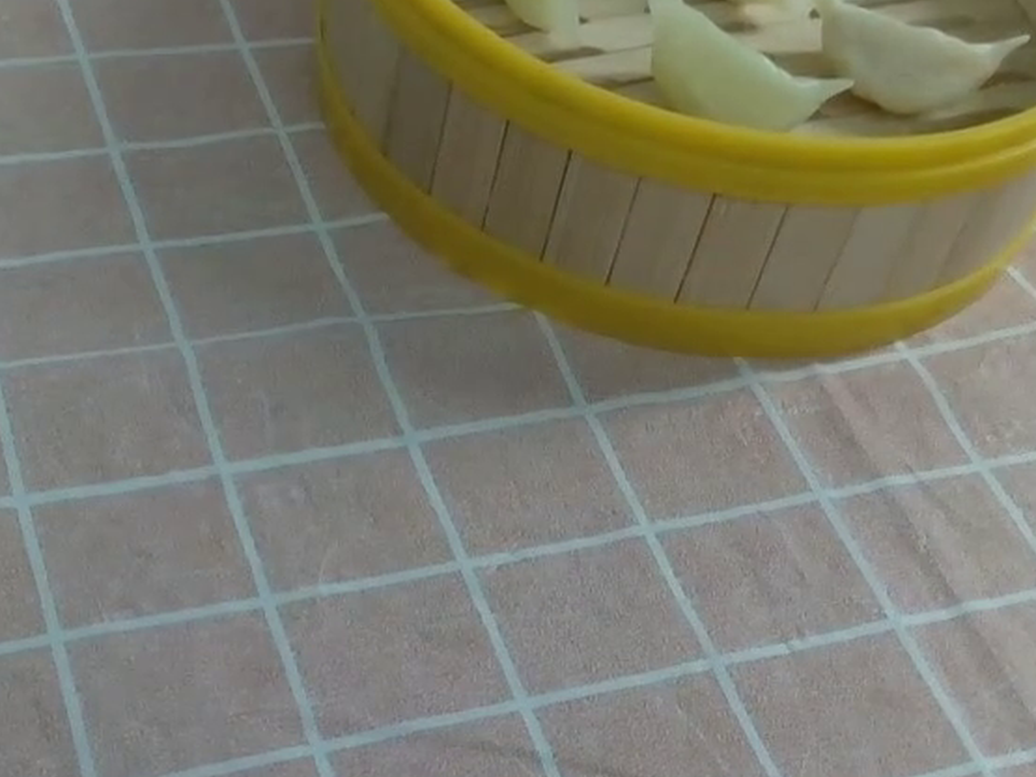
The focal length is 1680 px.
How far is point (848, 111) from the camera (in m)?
0.48
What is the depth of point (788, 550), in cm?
42.7
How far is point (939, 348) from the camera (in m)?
0.48
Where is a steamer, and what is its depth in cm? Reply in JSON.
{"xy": [702, 232], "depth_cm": 42.9}
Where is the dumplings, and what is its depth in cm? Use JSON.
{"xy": [727, 68], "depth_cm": 46.3}
